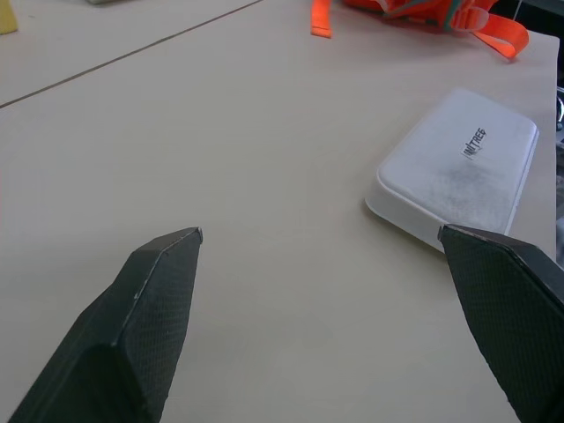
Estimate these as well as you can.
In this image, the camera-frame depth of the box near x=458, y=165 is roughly 9.0 inches.
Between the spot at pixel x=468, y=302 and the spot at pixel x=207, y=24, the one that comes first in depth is the spot at pixel x=468, y=302.
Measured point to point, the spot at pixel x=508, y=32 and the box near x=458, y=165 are 13.7 inches apart.
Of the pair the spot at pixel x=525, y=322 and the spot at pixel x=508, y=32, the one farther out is the spot at pixel x=508, y=32.
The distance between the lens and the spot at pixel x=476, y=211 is 8.0 inches.
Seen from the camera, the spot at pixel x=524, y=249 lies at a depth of 2.8 inches.
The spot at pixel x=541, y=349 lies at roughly 2.4 inches from the camera.
